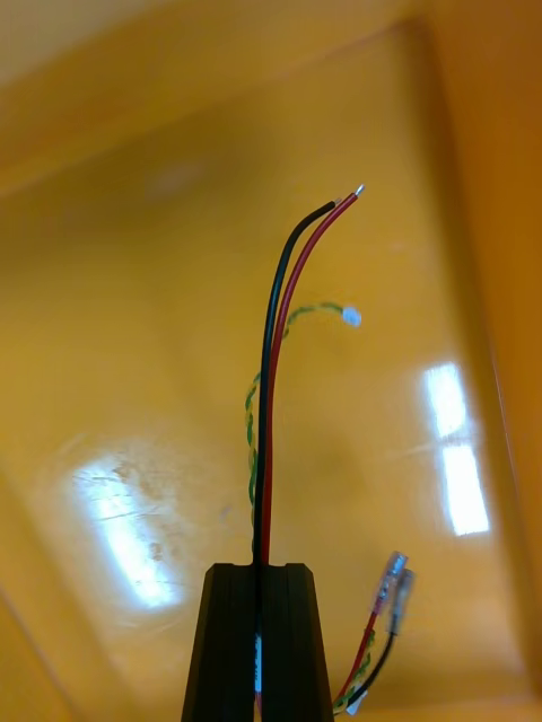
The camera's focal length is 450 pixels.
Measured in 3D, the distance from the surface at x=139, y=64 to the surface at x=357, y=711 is thirty-two centimetres.
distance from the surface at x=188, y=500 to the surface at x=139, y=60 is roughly eighteen centimetres
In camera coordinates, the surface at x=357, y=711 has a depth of twenty-four centimetres.
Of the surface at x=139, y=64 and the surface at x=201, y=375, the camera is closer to the surface at x=139, y=64.
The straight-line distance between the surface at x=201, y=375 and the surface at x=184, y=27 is twelve centimetres.
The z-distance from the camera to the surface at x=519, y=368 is sixteen centimetres.
